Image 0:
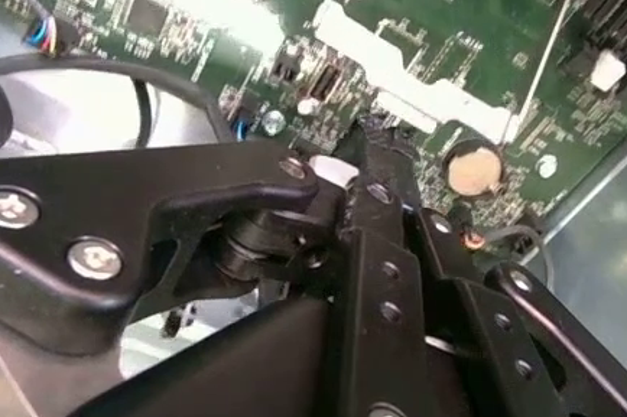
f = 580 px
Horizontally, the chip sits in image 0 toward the left.
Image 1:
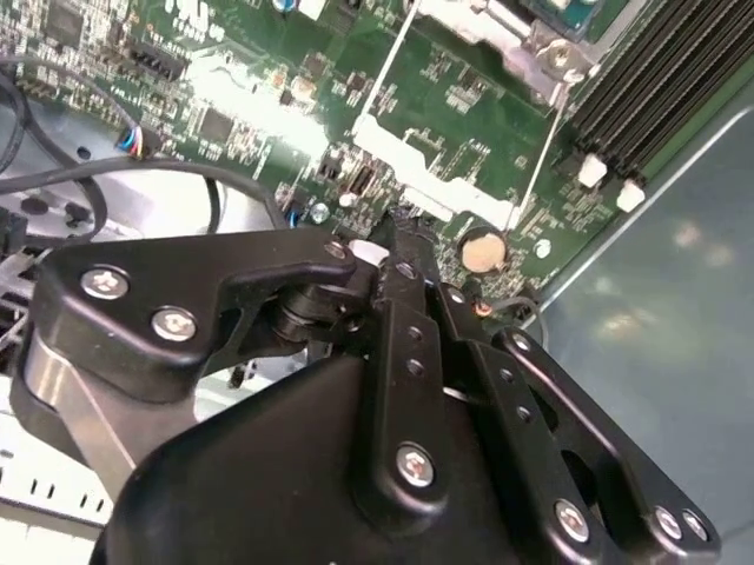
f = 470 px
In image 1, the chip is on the left.
